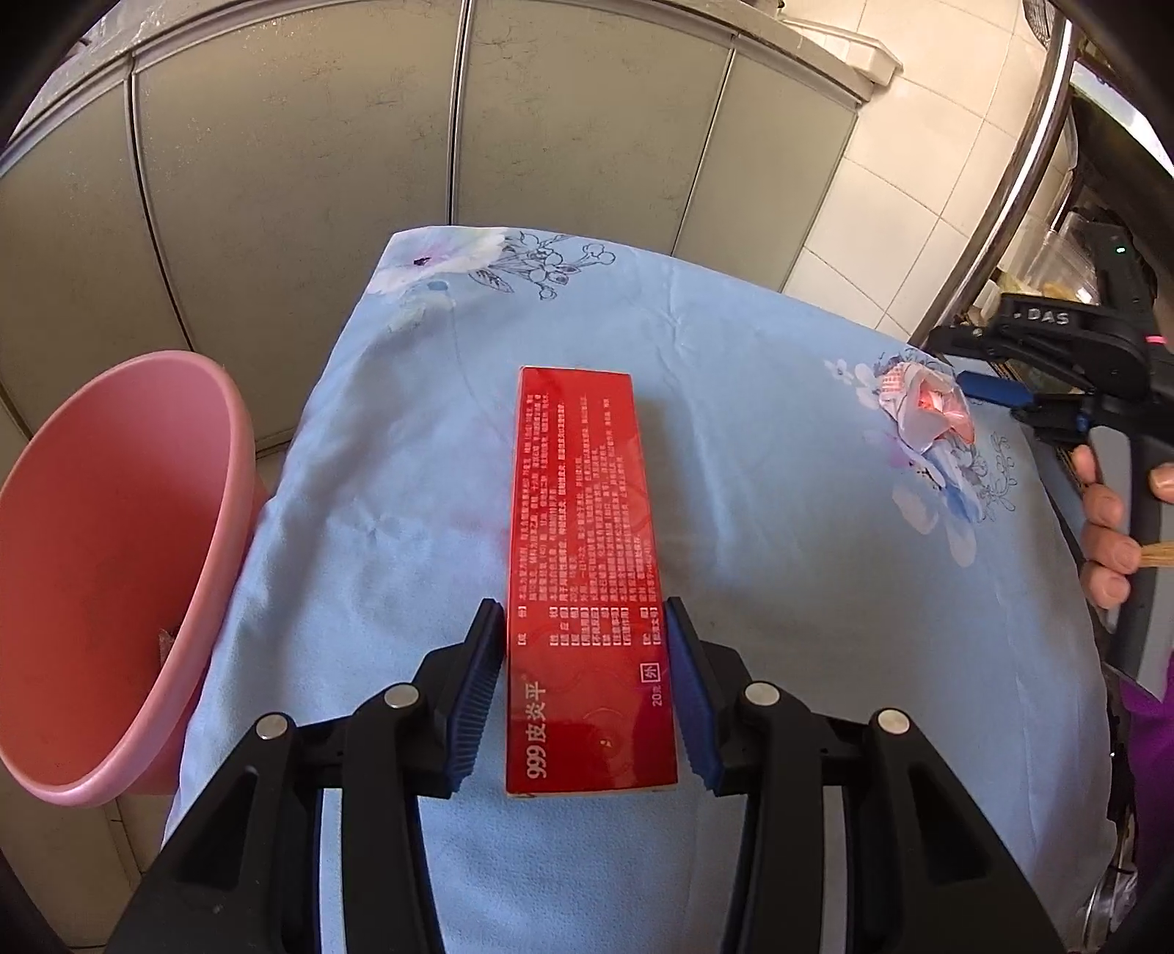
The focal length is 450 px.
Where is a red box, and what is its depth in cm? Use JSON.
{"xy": [588, 654], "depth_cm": 10.3}
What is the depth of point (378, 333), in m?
0.173
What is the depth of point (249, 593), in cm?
10.4
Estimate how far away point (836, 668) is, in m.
0.135
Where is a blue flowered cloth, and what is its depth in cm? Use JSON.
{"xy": [870, 574], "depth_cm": 16.2}
